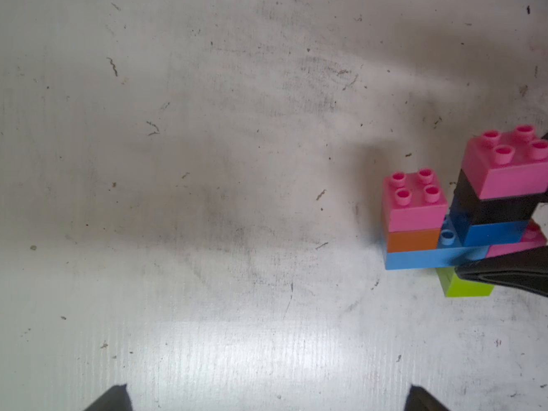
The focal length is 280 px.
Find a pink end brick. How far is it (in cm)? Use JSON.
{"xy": [510, 162], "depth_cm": 16.0}
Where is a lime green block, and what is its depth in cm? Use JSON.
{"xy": [457, 288], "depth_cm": 22.6}
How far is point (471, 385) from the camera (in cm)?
26.5
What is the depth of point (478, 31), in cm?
24.1
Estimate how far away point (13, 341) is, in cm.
17.5
